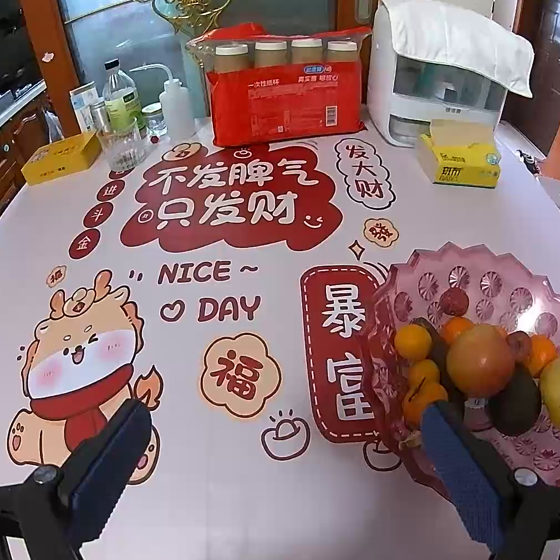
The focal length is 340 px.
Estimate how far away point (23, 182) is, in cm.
127.7
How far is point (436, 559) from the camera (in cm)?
21.9
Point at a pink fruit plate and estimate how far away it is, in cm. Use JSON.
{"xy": [516, 299], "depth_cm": 32.0}
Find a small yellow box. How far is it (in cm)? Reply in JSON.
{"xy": [57, 159], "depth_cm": 55.1}
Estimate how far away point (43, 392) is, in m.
0.318
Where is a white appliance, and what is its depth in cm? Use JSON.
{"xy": [439, 59], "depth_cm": 38.7}
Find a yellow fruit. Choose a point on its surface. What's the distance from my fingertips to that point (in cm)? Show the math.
Where the fingertips would meet: pixel (281, 398), depth ≈ 13.1 cm
Yellow fruit: pixel (411, 339), depth ≈ 28.4 cm
Ahead = object depth − fingertip depth = 28.4 − 13.1 = 15.3 cm
Right of the fingertips ≈ 11.4 cm
Down from the fingertips ≈ -0.8 cm
Distance = √(ahead² + right² + down²) = √(15.3² + 11.4² + (-0.8)²) = 19.1 cm
